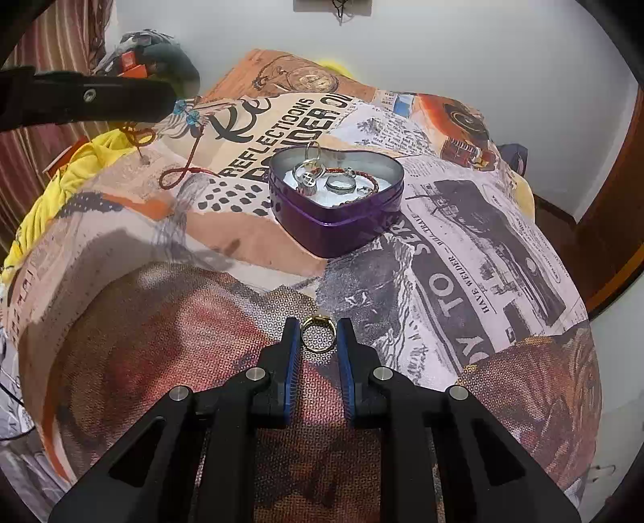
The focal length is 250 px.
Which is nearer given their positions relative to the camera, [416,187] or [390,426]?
[390,426]

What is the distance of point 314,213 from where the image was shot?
0.134m

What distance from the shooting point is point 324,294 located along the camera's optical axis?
0.135 m

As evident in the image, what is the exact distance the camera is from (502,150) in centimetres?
96.2

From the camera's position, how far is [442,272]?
5.42 inches

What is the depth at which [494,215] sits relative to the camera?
18.7 centimetres

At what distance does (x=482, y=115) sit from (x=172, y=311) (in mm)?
856

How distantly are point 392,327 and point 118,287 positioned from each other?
15.4cm

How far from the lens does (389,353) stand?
11.1cm

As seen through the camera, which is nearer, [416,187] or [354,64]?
[416,187]

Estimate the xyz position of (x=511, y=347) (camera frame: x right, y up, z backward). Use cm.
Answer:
(11.1, -4.6, -10.2)

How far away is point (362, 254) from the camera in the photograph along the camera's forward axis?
0.149m

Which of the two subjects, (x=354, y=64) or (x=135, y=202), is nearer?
(x=135, y=202)

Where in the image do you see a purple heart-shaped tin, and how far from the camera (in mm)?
(338, 225), 134 mm

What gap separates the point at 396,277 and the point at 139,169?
0.233 metres

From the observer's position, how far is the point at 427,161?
0.236 m

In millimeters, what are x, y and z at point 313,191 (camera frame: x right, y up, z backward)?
(0, 50, -161)

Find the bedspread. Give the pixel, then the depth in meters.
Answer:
(462, 250), 0.152 meters

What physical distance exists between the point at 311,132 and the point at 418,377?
282 mm

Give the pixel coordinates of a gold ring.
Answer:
(317, 334)
